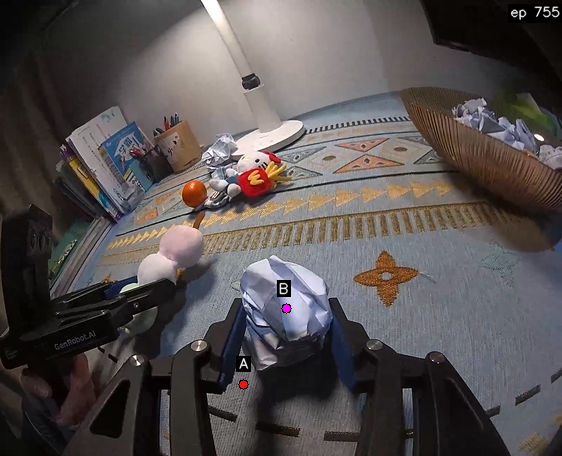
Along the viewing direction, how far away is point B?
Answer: 9.7 cm
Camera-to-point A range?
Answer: 11.8 cm
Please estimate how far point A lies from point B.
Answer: 6.9 cm
